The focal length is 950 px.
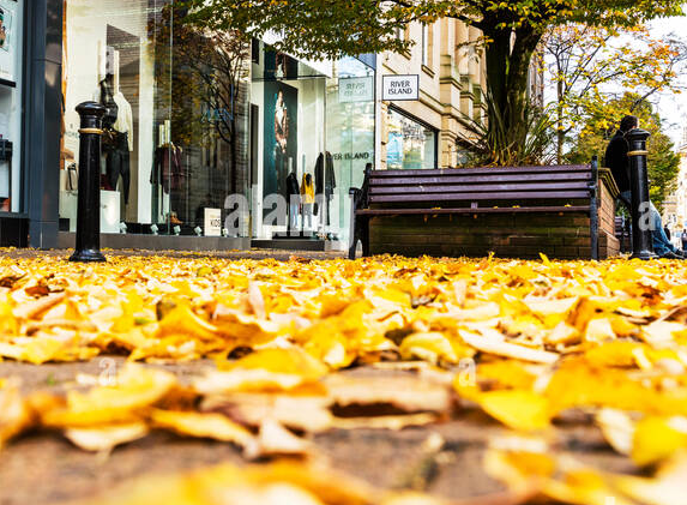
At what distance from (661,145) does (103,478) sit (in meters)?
55.0

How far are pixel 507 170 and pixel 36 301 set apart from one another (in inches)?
307

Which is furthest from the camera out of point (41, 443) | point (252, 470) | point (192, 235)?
point (192, 235)

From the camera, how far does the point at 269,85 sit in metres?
21.6

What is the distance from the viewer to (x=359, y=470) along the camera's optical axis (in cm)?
137

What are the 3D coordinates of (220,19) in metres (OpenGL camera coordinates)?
(-1.96, 3.66, -15.01)

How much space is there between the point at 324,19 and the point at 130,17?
4017mm

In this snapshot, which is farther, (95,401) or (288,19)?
(288,19)

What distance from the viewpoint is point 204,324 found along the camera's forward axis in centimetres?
260

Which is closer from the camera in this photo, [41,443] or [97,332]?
[41,443]

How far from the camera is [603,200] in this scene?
1083 cm

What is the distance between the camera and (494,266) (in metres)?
7.73

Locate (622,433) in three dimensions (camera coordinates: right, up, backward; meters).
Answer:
(0.44, -0.29, -1.53)

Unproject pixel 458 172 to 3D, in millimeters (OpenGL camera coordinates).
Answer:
(1263, 885, -10676)

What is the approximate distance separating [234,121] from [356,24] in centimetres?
612

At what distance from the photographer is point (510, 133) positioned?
13.8 m

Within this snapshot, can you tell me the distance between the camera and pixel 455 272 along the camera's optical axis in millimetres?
6900

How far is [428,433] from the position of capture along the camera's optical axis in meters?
1.60

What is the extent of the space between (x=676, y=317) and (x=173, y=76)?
14.6 m

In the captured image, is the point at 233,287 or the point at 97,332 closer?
the point at 97,332

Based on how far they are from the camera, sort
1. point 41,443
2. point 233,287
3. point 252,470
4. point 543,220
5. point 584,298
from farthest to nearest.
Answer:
1. point 543,220
2. point 233,287
3. point 584,298
4. point 41,443
5. point 252,470

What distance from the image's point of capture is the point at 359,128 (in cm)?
2657

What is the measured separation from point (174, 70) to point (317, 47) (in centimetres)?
326
